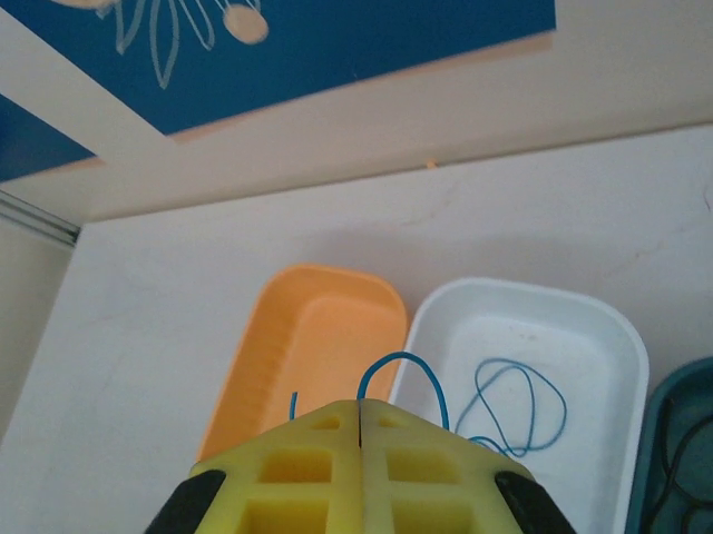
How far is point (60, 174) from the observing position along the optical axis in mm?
616

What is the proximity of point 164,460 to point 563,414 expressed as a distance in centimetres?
42.4

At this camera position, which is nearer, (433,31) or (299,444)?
(299,444)

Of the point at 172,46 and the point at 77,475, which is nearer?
the point at 172,46

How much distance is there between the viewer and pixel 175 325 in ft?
1.858

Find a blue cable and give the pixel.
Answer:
(403,355)

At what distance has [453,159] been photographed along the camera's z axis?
0.485 m

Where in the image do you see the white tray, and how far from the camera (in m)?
(523, 292), 0.334 m

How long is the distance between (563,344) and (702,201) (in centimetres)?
16.4

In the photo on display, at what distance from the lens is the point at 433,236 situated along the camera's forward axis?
1.482ft

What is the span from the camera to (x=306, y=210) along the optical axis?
541 millimetres

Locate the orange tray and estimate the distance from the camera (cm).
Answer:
(312, 344), 46.2 cm

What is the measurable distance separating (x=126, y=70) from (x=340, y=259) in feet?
0.924

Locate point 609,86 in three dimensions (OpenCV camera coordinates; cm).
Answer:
(21.6, -15.3, 36.7)

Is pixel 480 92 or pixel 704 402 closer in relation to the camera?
pixel 704 402

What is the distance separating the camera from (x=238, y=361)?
0.423m

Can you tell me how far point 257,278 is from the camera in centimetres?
53.5

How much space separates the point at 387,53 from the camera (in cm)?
36.4

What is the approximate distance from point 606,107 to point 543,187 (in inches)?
3.38

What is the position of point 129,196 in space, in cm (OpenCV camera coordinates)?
(-33.7, -10.6, 65.3)
